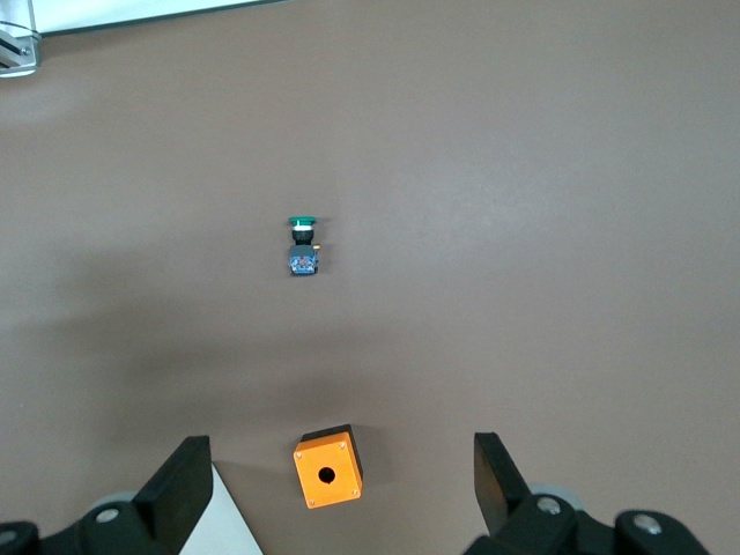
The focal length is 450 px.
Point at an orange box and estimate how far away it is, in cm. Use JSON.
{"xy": [327, 461], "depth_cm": 57.5}
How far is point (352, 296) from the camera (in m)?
0.628
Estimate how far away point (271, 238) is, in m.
0.631
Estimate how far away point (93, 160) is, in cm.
63.9
